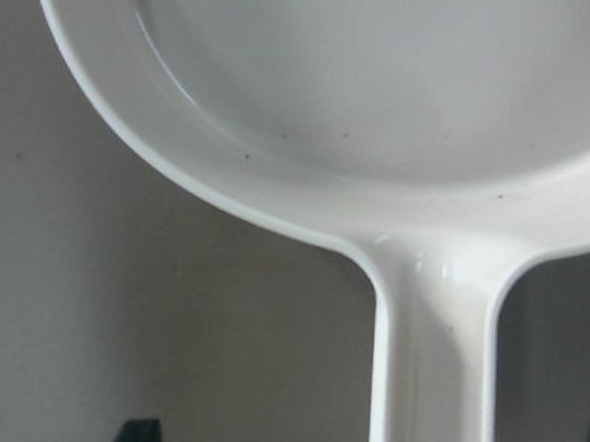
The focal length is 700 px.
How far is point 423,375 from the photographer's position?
184 millimetres

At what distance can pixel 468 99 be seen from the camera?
0.235 meters

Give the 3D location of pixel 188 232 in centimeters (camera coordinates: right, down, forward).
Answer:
(-3.6, 0.4, 23.9)

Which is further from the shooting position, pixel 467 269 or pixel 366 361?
pixel 366 361

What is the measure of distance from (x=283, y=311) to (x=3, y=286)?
0.095 m

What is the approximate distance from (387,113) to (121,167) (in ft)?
0.298

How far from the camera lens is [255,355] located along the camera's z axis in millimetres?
241

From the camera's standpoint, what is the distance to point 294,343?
0.241m

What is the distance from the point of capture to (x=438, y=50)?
0.763 feet

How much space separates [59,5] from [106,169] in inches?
2.24

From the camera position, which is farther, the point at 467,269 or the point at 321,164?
the point at 321,164

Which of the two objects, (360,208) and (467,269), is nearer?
(467,269)

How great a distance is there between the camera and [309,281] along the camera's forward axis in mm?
239

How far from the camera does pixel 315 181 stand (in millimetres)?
234

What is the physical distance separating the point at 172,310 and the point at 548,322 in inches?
5.16

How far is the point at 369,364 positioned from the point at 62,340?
107 mm

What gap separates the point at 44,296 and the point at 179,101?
8.1 cm

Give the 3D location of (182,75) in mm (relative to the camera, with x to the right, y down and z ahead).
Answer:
(-37, -47, 234)

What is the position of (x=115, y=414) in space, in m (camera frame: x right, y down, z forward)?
(-0.063, 0.068, 0.242)

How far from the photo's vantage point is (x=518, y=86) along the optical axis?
234mm

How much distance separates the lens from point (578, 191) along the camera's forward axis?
225 millimetres
